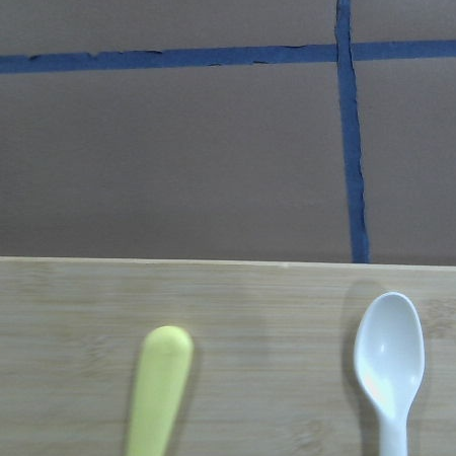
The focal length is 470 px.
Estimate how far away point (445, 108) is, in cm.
25.6
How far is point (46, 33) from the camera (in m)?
0.25
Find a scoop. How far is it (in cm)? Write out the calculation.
Pixel: (389, 344)
Endpoints: (358, 378), (421, 378)
Apparent size = 421 - 358 = 63 px
True size ~ 3.0 cm
Depth = focal length * true size / apparent size = 470 * 3.0 / 63 = 22.4 cm
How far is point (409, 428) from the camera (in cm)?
22.4
